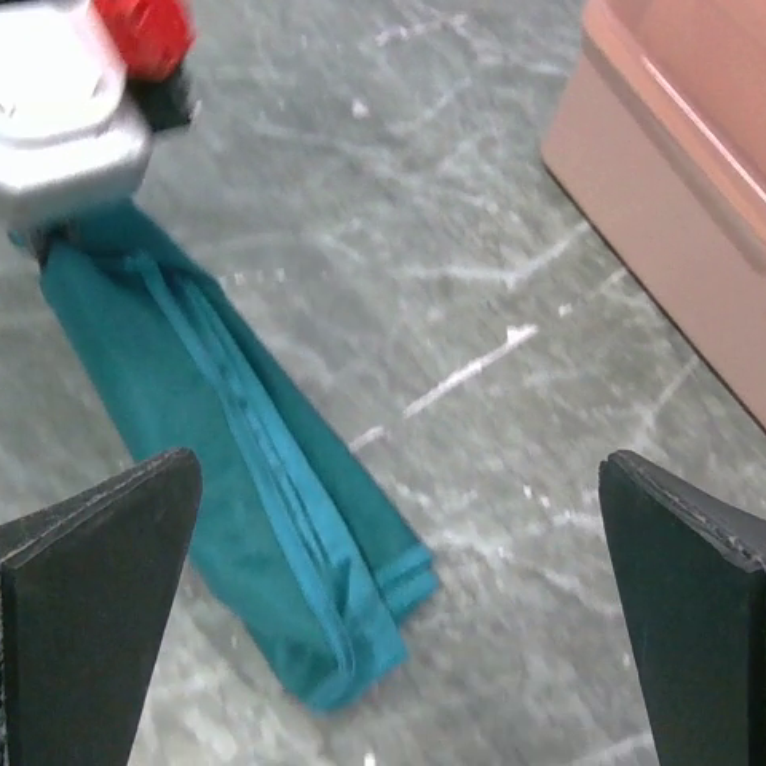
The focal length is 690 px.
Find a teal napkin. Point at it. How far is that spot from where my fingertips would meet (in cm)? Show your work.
Where the fingertips would meet: at (399, 467), depth ≈ 14.9 cm
Teal napkin: at (307, 554), depth ≈ 27.9 cm
Forward = object depth - fingertip depth = 27.9 - 14.9 = 13.0 cm
Right of the fingertips ≈ -4.2 cm
Down from the fingertips ≈ 5.2 cm
Distance = √(forward² + right² + down²) = √(13.0² + (-4.2)² + 5.2²) = 14.6 cm
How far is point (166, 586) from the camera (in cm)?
13.2
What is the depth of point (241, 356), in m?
0.323
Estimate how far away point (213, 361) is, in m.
0.306
